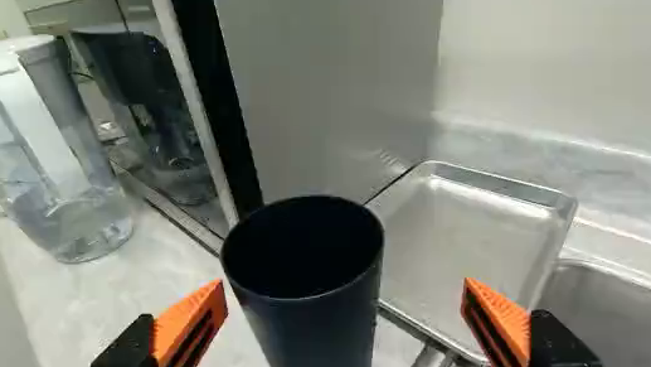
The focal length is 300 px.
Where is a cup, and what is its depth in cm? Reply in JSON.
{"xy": [302, 260], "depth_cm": 22.5}
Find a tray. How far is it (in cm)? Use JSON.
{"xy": [457, 222], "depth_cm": 44.1}
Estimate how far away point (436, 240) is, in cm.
41.0
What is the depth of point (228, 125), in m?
0.23
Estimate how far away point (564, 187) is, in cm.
45.6
